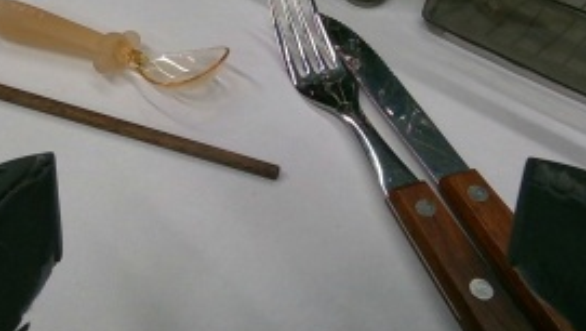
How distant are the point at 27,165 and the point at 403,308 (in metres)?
0.104

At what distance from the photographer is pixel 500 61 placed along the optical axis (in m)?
0.200

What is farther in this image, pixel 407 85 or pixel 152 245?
pixel 407 85

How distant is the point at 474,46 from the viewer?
0.207 m

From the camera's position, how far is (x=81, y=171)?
160mm

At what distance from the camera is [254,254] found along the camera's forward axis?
0.144m

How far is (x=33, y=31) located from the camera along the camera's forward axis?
0.193m

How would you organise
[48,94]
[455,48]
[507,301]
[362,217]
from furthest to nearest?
[455,48] → [48,94] → [362,217] → [507,301]

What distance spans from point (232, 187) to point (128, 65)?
0.075 m

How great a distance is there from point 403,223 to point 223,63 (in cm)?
10.1

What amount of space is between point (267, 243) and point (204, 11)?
0.423ft

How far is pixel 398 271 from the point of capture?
5.62 inches

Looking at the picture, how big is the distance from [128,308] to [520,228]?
0.331ft

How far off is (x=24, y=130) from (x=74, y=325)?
0.084 m

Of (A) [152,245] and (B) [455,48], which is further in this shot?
(B) [455,48]

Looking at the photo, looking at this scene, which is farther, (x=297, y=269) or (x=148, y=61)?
(x=148, y=61)

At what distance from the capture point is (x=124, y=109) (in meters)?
0.180

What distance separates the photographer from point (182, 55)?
20.1cm

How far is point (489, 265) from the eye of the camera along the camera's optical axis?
0.140 meters

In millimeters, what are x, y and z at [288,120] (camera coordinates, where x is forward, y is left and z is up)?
(179, 2, 17)

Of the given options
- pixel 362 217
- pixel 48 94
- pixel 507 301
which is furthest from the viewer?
pixel 48 94

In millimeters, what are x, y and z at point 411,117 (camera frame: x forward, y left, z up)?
(176, -42, 18)

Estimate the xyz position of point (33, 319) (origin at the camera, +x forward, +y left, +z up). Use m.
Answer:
(0.128, 0.074, -0.044)
